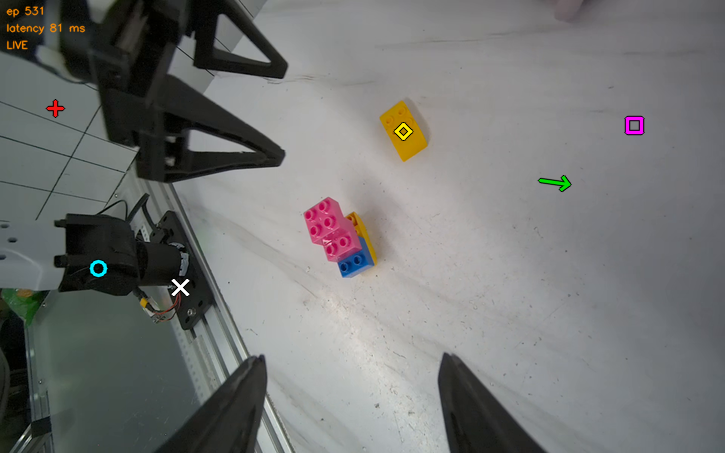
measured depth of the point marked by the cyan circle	30.9 centimeters.
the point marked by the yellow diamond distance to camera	28.4 centimeters.
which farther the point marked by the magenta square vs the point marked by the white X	The point marked by the white X.
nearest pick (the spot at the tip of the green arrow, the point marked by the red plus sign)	The spot at the tip of the green arrow.
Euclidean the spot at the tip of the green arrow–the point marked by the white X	52.5 centimeters.
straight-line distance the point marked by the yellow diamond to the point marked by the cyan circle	39.6 centimeters.
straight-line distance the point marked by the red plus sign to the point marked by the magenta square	79.1 centimeters.
